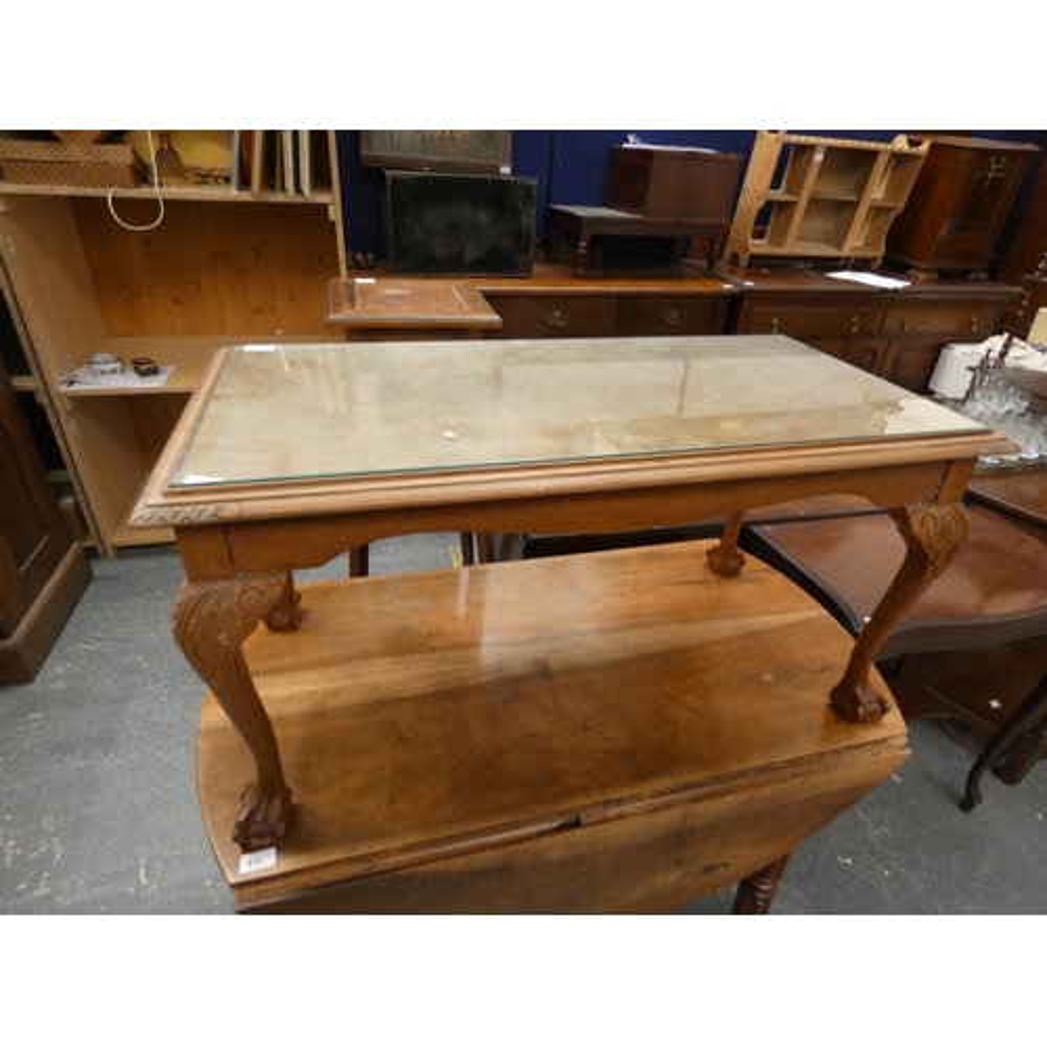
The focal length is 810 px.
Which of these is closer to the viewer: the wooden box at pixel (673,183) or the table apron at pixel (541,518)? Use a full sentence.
Comparing how far the wooden box at pixel (673,183) and the table apron at pixel (541,518) are from the camera, the nearer is the table apron.
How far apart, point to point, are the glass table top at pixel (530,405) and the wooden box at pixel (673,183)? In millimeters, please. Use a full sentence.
The estimated distance from the wooden box at pixel (673,183) to the glass table top at pixel (530,405) is 1608 mm.
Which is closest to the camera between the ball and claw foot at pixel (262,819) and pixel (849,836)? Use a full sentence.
Between pixel (849,836) and the ball and claw foot at pixel (262,819), the nearer to the camera turns out to be the ball and claw foot at pixel (262,819).
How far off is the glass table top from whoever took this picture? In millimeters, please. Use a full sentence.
The glass table top has a depth from the camera of 870 mm.
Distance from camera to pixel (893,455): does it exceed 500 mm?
yep
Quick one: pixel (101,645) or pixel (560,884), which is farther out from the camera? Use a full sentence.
Ranking pixel (560,884) and pixel (101,645) by depth, the farther comes out as pixel (101,645).
